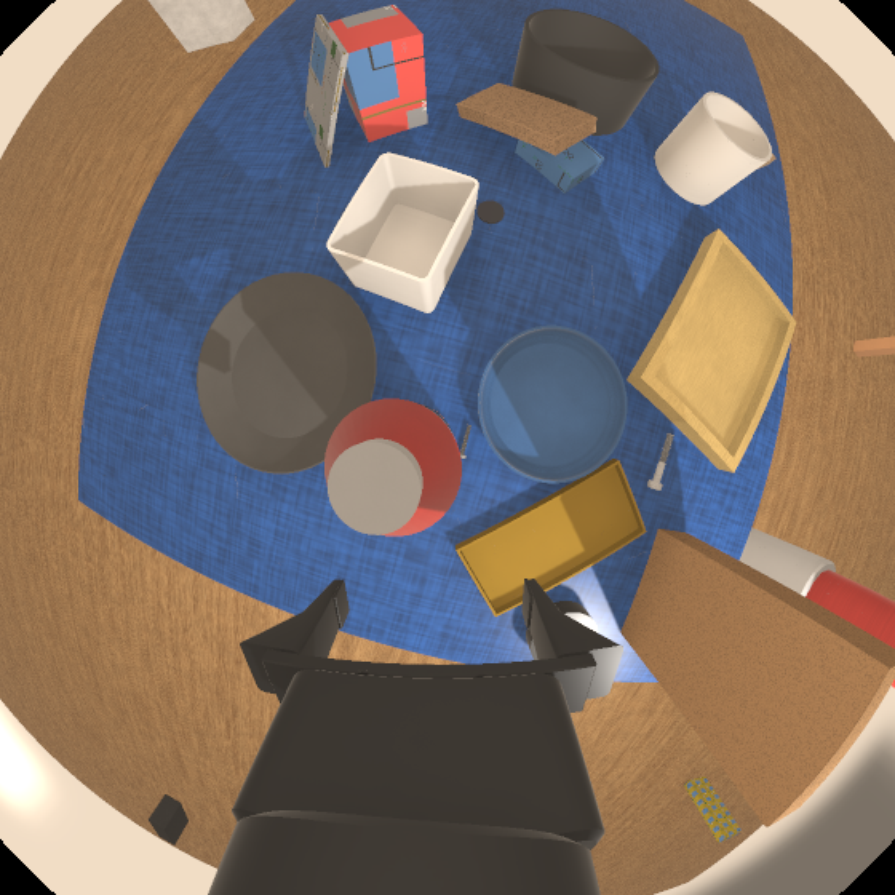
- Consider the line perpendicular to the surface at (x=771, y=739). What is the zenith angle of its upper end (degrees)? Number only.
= 90
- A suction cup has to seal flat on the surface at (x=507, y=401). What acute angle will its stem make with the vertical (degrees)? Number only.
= 0
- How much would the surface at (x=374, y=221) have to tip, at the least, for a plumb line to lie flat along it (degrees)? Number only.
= 1
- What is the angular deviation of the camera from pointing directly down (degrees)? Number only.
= 5
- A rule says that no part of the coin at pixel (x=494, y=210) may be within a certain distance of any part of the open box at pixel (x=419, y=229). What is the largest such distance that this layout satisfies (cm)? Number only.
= 1.1
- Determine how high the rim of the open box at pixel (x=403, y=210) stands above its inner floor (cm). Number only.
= 6.0
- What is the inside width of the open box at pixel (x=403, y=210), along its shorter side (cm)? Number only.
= 5.9
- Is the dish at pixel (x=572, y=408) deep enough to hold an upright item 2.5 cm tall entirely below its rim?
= No
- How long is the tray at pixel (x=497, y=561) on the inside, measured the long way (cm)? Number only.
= 12.6
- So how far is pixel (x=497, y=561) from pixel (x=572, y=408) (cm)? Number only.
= 12.0
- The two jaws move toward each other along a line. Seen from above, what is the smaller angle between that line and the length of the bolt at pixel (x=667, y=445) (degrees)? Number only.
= 71
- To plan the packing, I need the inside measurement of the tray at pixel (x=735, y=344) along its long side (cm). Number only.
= 14.9
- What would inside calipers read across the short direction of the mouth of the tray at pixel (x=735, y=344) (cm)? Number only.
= 10.0
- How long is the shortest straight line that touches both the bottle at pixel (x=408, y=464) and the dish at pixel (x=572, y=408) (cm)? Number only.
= 1.8
